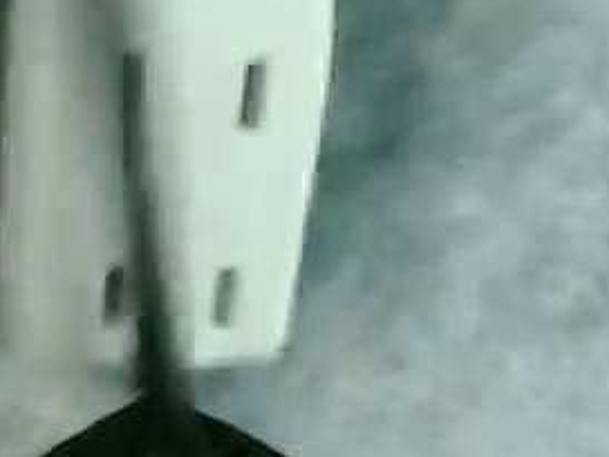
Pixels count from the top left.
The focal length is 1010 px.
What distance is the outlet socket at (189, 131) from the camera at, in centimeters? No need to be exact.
approx. 10 cm

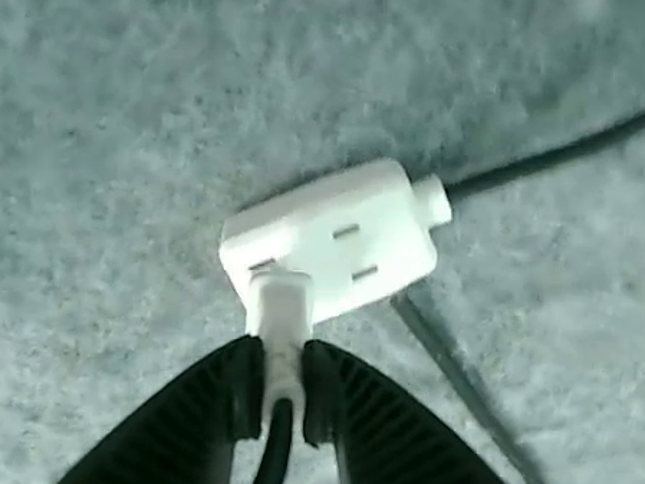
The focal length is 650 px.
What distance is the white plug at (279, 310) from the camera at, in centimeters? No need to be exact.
approx. 14 cm

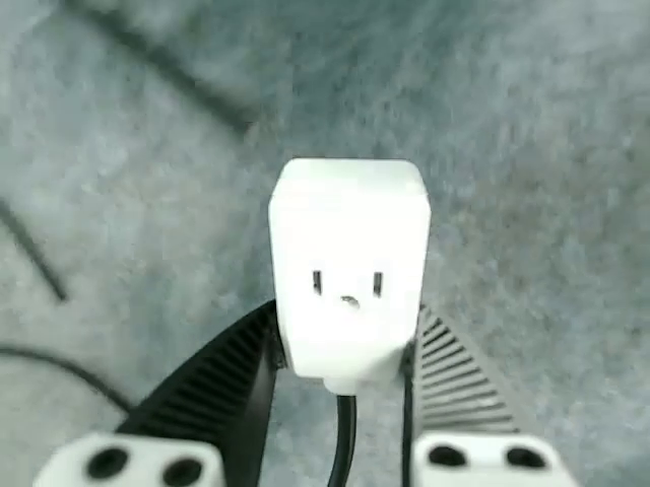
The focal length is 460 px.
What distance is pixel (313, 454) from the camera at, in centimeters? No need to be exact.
approx. 20 cm

